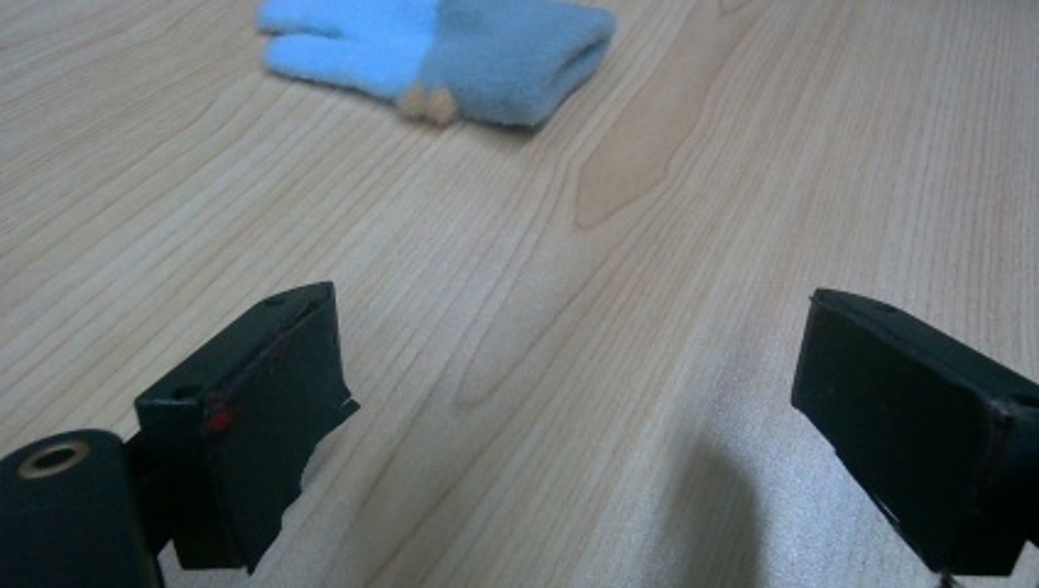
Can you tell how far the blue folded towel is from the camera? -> 15.9 cm from the camera.
